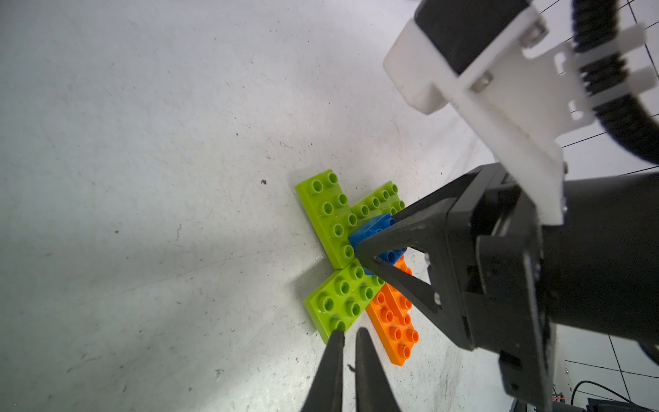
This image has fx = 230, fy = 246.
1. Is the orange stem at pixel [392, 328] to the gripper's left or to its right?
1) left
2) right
2)
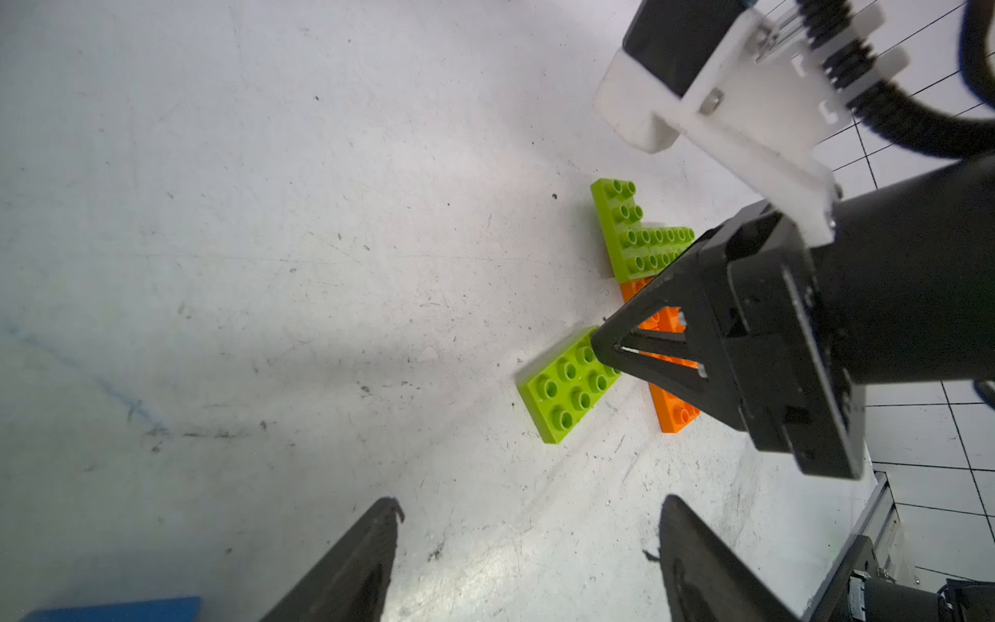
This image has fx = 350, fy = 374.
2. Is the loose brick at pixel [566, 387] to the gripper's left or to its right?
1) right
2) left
1)
